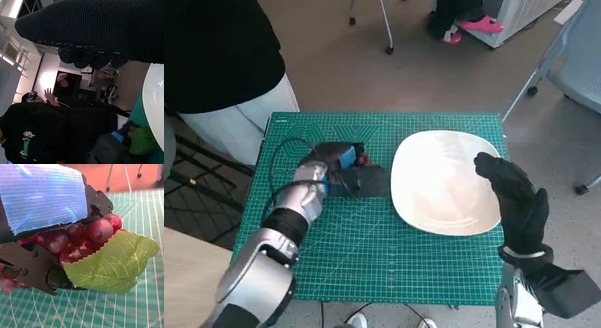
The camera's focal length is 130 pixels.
Q1. Estimate, in the real 3D scene, the distance from pixel 127,208 to pixel 162,207.
A1. 60 mm

Q2. In this picture, how far from the camera is pixel 127,208?
A2. 253 mm

Q3. camera distance: pixel 86,295 less than pixel 153,223? Yes or no?
A3. yes

Q4. Is the camera closer to pixel 162,212 than to pixel 47,302? Yes or no?
A4. no

Q5. how far away is pixel 96,293 from the camera in this shot
A5. 151 mm

Q6. Roughly how far is pixel 86,295 from pixel 162,212 in the actual scene?
A6. 187 mm

Q7. Looking at this photo, what's the depth of pixel 162,207?
A7. 231 mm

Q8. What's the distance between pixel 153,223 and pixel 47,302?
A8. 192 mm

